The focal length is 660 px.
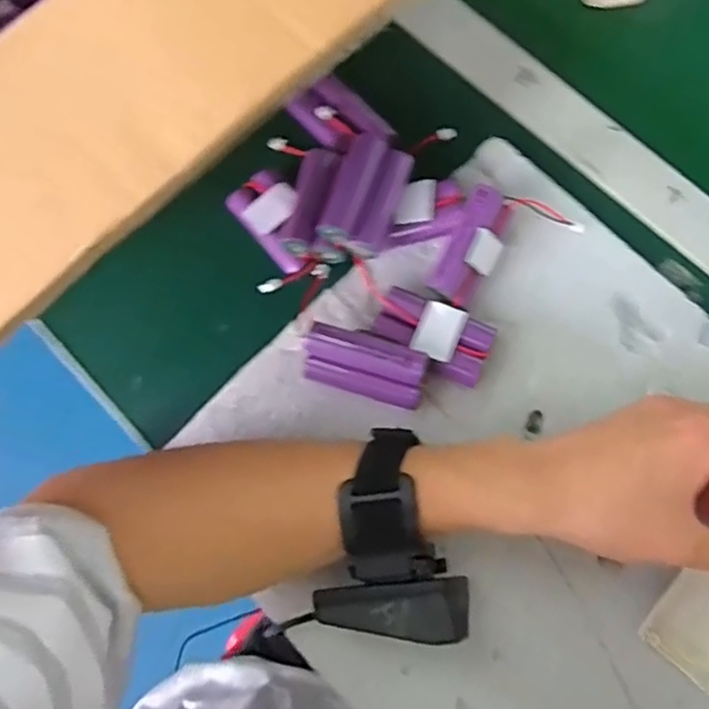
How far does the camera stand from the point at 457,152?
16.30 inches

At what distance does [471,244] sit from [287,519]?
6.60 inches

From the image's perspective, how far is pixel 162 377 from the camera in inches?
16.40

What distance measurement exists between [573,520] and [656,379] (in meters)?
0.120

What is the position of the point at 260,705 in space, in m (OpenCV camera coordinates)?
(-0.053, 0.218, 0.460)

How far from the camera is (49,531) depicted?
1.012 ft

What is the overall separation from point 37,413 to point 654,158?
1.480 ft

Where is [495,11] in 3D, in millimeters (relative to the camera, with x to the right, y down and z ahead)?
(102, -248, 446)

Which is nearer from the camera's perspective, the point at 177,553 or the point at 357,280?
the point at 177,553

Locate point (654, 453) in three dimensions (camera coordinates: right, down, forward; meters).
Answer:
(0.134, 0.044, 0.284)

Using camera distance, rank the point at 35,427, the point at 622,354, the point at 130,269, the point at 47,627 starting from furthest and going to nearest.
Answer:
the point at 35,427, the point at 130,269, the point at 622,354, the point at 47,627

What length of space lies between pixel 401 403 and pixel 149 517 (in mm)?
129

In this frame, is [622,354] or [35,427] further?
[35,427]

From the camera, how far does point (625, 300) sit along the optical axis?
367 millimetres

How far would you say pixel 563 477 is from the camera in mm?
295

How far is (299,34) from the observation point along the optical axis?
25.3 centimetres

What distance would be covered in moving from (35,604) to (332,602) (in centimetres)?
12.4

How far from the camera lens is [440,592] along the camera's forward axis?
0.320m

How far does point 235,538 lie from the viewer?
1.112 ft

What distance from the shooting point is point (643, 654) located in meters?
0.329

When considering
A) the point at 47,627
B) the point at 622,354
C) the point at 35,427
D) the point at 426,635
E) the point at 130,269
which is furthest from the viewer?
the point at 35,427

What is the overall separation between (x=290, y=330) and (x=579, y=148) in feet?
0.701

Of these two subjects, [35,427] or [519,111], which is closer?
[519,111]
